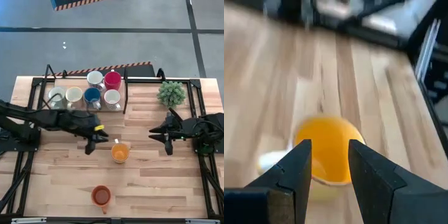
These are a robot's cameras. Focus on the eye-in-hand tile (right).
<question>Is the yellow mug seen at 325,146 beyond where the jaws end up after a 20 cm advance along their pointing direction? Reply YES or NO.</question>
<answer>NO</answer>
